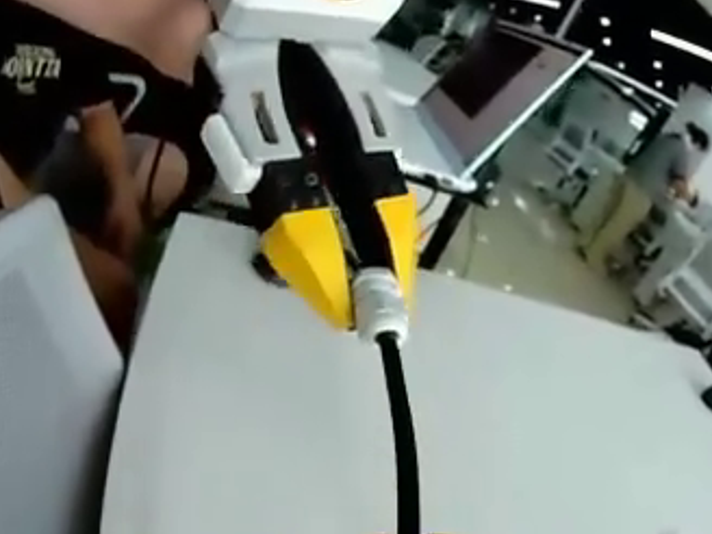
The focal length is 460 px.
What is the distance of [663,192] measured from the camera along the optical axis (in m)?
2.931

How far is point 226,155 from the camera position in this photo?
0.168m

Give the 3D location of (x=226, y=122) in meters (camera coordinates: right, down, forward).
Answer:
(-0.050, -0.056, 0.166)

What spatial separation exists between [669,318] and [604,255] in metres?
0.941

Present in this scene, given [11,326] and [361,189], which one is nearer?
[361,189]

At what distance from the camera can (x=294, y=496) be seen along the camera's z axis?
31.5 centimetres

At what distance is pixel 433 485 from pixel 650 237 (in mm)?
3616

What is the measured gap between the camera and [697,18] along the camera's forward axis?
10.694ft

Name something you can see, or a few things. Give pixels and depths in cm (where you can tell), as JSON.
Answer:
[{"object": "gland", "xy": [380, 307], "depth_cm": 16.4}, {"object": "cable", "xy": [398, 426]}]

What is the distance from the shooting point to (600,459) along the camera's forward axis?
0.469 meters

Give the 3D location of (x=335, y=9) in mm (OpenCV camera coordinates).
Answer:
(-10, -106, 168)

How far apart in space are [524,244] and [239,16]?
3.138 metres

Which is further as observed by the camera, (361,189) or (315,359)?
(315,359)

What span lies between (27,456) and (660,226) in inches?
153.68

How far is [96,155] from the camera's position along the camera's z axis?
831 millimetres

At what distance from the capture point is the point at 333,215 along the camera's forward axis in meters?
0.174

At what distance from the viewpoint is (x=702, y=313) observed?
7.048 ft

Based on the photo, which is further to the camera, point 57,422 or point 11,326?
point 57,422
